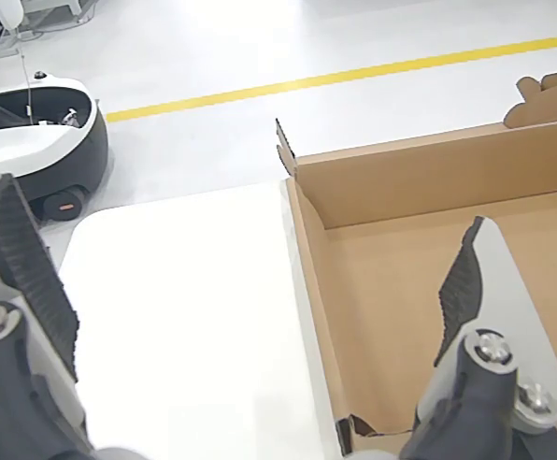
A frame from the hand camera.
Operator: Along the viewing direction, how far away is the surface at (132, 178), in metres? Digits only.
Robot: 1.732
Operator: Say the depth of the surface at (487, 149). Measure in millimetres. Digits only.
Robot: 403
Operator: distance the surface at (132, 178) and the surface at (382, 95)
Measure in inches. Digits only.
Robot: 43.6
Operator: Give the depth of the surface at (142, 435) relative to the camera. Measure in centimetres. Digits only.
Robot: 31.4
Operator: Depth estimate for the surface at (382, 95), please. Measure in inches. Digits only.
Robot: 75.3
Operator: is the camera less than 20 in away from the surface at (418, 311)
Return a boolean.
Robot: true
